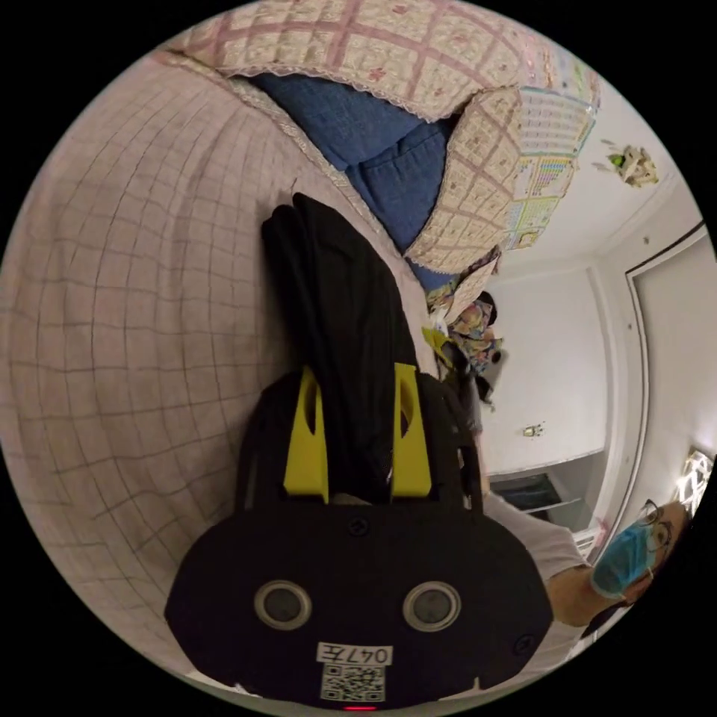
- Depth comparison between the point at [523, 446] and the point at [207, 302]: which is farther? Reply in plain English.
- Of the pair the point at [523, 446] and the point at [207, 302], the one farther out is the point at [523, 446].
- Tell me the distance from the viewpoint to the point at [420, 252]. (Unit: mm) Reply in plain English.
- The range from the camera to the point at [420, 252] is 1290 mm.
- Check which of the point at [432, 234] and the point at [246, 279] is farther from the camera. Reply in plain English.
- Of the point at [432, 234] and the point at [246, 279], the one farther from the camera is the point at [432, 234].
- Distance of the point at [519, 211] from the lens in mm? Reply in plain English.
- The point at [519, 211] has a depth from the camera of 1698 mm.
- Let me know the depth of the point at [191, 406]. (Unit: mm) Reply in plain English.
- Along the camera's viewing axis, the point at [191, 406] is 174 mm out.
